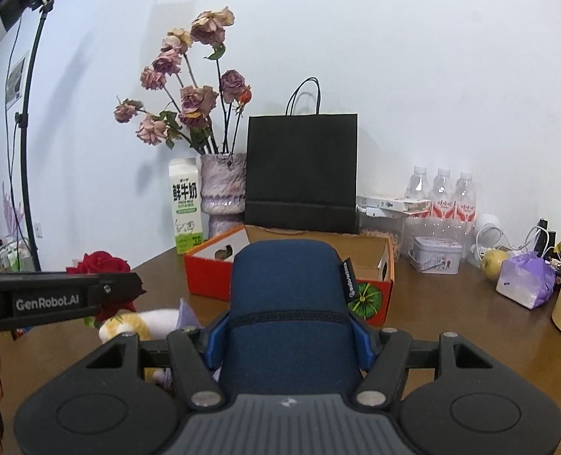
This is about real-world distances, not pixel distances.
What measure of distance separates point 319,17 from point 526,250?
826 millimetres

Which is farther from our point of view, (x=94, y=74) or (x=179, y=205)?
(x=94, y=74)

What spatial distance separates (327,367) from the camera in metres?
0.10

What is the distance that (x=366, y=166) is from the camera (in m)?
0.66

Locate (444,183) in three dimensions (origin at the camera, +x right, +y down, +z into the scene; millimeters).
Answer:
(399, -115, 597)

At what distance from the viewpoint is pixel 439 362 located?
0.07 metres

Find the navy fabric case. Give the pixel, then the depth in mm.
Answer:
(289, 310), 115 mm

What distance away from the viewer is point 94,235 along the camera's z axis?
0.99 meters

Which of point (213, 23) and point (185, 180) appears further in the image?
point (185, 180)

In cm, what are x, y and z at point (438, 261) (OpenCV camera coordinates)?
(33.4, 6.8, 52.6)

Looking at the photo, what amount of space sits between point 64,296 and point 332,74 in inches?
28.47

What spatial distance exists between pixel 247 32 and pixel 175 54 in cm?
29.8

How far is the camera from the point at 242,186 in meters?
0.66

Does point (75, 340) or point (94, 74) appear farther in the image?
point (94, 74)

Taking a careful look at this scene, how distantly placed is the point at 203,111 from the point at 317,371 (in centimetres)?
57.4

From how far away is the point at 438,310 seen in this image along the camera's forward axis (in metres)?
0.39

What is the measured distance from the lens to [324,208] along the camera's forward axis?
1.963ft

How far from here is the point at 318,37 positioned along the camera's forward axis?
0.62m
